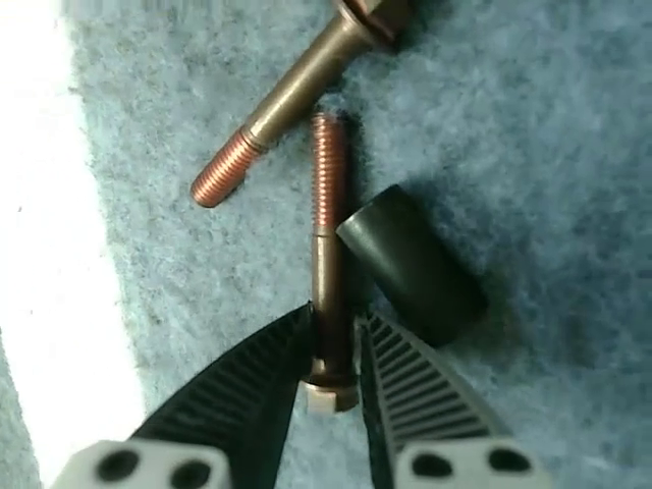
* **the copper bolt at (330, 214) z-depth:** 11.4 centimeters.
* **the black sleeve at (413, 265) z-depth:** 10.1 centimeters.
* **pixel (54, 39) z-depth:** 14.9 centimeters.
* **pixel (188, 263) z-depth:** 14.6 centimeters.
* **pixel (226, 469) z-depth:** 7.2 centimeters.
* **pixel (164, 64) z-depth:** 13.2 centimeters.
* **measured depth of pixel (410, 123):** 10.7 centimeters.
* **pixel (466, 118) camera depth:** 10.1 centimeters.
